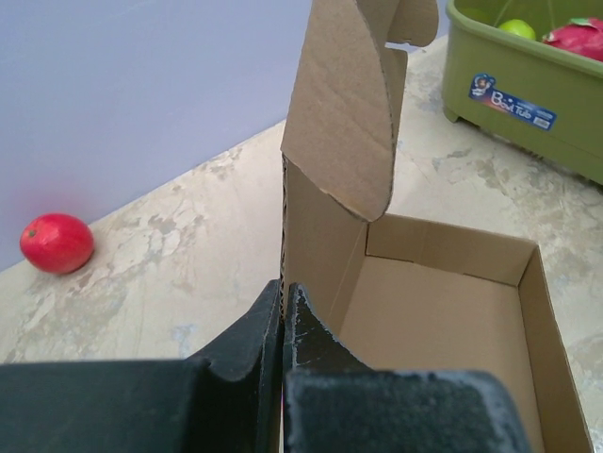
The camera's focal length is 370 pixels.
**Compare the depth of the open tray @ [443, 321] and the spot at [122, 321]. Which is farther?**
The spot at [122, 321].

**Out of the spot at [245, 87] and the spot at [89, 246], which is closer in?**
The spot at [89, 246].

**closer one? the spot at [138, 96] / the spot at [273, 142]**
The spot at [138, 96].

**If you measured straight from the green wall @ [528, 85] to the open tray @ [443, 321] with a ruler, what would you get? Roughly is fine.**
12 inches.

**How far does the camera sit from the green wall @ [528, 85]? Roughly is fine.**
18 inches.

